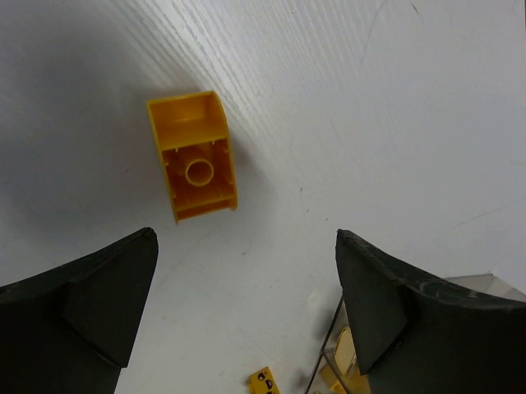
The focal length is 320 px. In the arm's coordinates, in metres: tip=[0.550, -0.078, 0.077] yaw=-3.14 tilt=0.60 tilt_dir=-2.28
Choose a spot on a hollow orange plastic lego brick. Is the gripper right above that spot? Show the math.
Hollow orange plastic lego brick: at (189, 122)
Spot straight below the gripper: (229, 216)
Gap right in the image ≈ -0.014 m
Gap up in the image ≈ 0.046 m
Image right, in the arm's axes = (cos(yaw), sin(yaw)) = (cos(-3.14), sin(-3.14)) = (-1.000, -0.002)
Image up, in the arm's axes = (-sin(yaw), cos(yaw)) = (0.002, -1.000)
Move = gap right × image right + gap up × image up = -0.014 × (-1.000, -0.002) + 0.046 × (0.002, -1.000) = (0.014, -0.046) m
New position = tip + move = (0.550, -0.078) + (0.014, -0.046) = (0.564, -0.124) m
Length of the move = √(0.014² + (-0.046)²) = 0.048 m
Lined up (within 0.02 m)? 0.048 ≥ 0.02, so no
